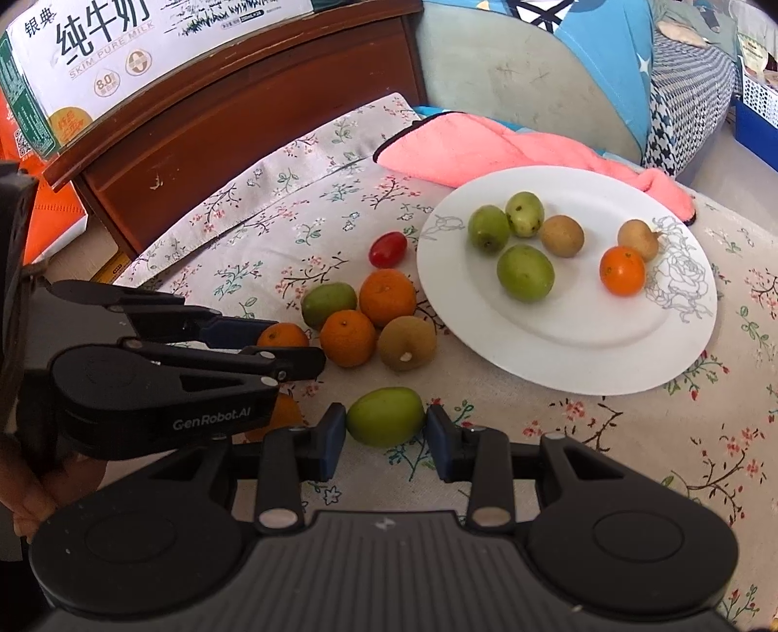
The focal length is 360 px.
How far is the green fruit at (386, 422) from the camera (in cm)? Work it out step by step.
Physical size ≈ 2.4 cm
Endpoints: (386, 387), (386, 448)
Size in pixels = 448 - 387 = 61 px
Depth = focal length · physical size / size in pixels = 360 · 2.4 / 61 = 14.2 cm
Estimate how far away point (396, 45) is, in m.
0.373
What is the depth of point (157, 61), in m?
0.252
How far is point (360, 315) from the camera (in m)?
0.196
